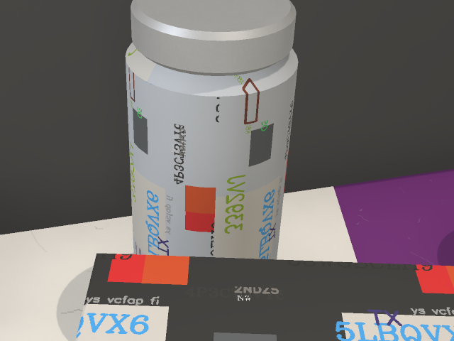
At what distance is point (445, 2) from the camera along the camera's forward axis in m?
0.338

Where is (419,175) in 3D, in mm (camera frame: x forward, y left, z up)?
(399, -110, -3)

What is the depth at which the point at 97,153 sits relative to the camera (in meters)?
0.328

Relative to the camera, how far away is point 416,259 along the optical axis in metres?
0.338

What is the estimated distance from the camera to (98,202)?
0.344m

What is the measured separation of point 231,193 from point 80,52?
10.1 centimetres

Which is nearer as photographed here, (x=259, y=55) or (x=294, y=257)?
(x=259, y=55)

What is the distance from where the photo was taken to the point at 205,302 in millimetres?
200

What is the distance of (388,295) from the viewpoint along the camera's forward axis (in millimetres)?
206

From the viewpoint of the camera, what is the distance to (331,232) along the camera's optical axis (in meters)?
0.350

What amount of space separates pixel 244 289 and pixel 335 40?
0.165 meters

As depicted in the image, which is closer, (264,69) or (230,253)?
(264,69)

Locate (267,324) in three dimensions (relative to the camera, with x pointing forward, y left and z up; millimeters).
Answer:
(195, -11, -43)

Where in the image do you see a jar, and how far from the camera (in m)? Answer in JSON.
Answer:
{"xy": [209, 125], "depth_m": 0.229}

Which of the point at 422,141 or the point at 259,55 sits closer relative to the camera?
the point at 259,55

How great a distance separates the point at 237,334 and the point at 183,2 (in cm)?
11.1

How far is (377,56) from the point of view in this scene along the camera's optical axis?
1.128 ft

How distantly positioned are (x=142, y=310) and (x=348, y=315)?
5.8 centimetres
